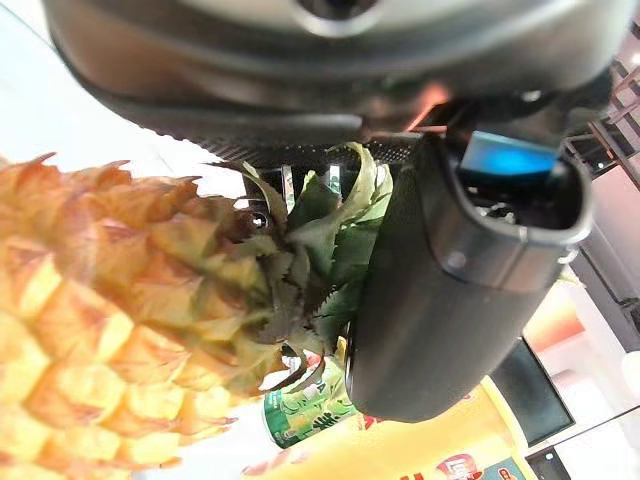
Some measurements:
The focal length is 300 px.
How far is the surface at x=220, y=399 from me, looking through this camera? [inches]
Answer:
Roughly 3.4 in.
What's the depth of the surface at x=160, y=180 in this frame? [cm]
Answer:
Close to 8.9 cm.
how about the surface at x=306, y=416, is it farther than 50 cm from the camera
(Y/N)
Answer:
N.
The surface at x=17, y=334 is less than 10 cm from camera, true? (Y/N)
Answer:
Y.
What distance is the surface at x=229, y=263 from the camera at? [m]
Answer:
Close to 0.081 m.
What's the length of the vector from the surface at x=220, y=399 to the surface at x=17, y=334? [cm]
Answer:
My estimate is 4.8 cm.
